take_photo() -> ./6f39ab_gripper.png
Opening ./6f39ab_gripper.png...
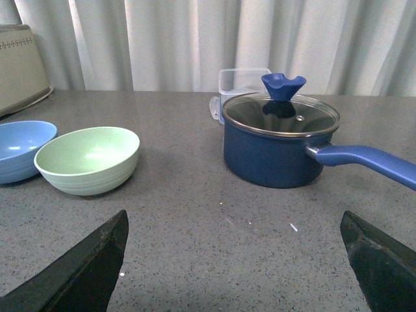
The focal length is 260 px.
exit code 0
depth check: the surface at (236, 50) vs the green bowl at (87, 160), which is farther Looking at the surface at (236, 50) and the green bowl at (87, 160), the one further back is the surface at (236, 50).
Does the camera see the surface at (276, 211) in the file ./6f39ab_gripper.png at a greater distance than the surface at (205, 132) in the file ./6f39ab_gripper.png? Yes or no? no
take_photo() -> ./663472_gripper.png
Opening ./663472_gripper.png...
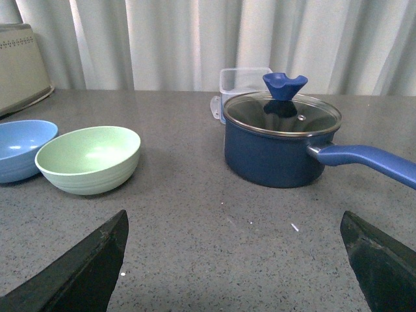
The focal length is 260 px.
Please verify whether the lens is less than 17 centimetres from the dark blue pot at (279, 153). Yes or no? no
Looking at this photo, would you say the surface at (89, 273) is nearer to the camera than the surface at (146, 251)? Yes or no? yes
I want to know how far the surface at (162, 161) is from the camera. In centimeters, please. The surface at (162, 161) lies at roughly 43.2 centimetres from the camera.
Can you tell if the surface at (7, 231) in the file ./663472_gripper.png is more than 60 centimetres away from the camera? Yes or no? no
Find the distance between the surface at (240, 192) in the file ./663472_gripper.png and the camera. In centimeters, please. The camera is separated from the surface at (240, 192) in the file ./663472_gripper.png by 36.1 centimetres.
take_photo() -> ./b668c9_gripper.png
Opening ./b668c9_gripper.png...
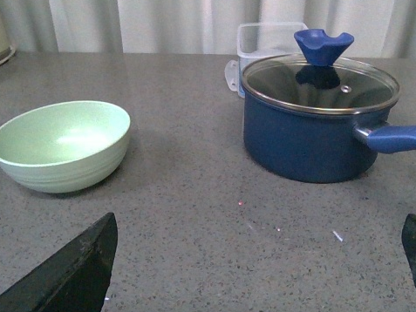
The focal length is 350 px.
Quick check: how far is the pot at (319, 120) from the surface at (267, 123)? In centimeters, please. Measured point to point, the pot at (319, 120) and the surface at (267, 123) are 5.6 centimetres apart.
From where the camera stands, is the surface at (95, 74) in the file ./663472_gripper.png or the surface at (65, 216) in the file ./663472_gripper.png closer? Of the two, the surface at (95, 74) in the file ./663472_gripper.png and the surface at (65, 216) in the file ./663472_gripper.png, the one nearest the camera is the surface at (65, 216) in the file ./663472_gripper.png.
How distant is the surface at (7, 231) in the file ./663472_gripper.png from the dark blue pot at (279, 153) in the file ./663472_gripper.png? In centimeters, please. The direct distance between the dark blue pot at (279, 153) in the file ./663472_gripper.png and the surface at (7, 231) in the file ./663472_gripper.png works out to 34.1 centimetres.
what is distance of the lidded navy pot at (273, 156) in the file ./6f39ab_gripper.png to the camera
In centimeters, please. Looking through the camera, the lidded navy pot at (273, 156) in the file ./6f39ab_gripper.png is about 33.9 centimetres away.
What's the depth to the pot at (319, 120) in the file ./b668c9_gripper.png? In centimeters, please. From where the picture was taken, the pot at (319, 120) in the file ./b668c9_gripper.png is about 31.8 centimetres away.
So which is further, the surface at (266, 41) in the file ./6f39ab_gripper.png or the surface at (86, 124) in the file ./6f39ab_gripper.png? Depth comparison of the surface at (266, 41) in the file ./6f39ab_gripper.png and the surface at (86, 124) in the file ./6f39ab_gripper.png: the farther is the surface at (266, 41) in the file ./6f39ab_gripper.png.
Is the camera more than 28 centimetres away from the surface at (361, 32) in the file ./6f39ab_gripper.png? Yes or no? yes
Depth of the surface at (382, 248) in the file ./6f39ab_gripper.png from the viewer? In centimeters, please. The surface at (382, 248) in the file ./6f39ab_gripper.png appears at a camera distance of 7.8 centimetres.
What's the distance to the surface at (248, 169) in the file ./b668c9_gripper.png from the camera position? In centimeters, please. The surface at (248, 169) in the file ./b668c9_gripper.png appears at a camera distance of 39.1 centimetres.
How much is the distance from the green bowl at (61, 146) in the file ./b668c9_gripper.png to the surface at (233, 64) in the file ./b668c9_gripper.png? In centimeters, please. The direct distance between the green bowl at (61, 146) in the file ./b668c9_gripper.png and the surface at (233, 64) in the file ./b668c9_gripper.png works out to 37.8 centimetres.
